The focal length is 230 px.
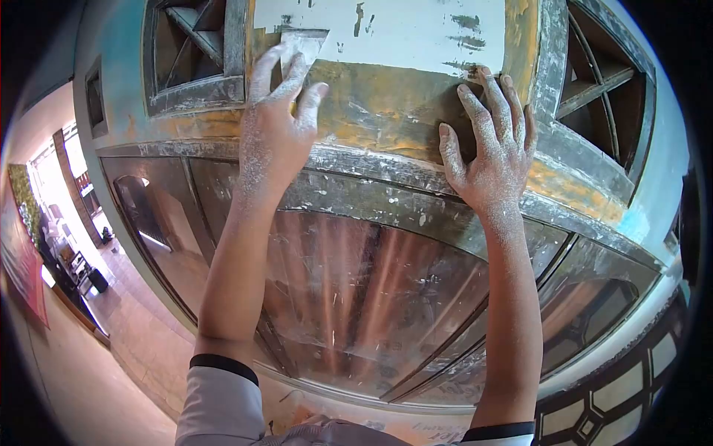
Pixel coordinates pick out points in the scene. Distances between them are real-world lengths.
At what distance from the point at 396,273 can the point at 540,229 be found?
45.8 cm

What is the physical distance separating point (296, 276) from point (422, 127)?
0.751m

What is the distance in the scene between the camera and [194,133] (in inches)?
12.41

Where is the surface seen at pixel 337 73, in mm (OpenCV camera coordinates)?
(-12, -176, 218)

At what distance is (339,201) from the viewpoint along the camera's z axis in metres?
0.345

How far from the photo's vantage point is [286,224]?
70.6 centimetres

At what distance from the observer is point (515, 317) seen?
203mm

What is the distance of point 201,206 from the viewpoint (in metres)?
0.442

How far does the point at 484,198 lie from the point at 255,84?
0.884 feet

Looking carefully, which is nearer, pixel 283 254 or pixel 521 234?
pixel 521 234

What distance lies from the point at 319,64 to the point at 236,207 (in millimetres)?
187

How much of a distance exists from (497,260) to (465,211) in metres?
0.093

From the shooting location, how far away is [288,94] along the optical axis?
0.185 metres

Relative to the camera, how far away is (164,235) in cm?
290.0

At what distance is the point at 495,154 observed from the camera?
18.3cm

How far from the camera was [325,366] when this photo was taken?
1493mm

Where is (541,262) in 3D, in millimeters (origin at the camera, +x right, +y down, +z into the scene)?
(358, 66, 305)

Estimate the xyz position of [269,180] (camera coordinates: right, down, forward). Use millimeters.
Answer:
(-74, -44, 204)

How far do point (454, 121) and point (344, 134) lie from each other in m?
0.134
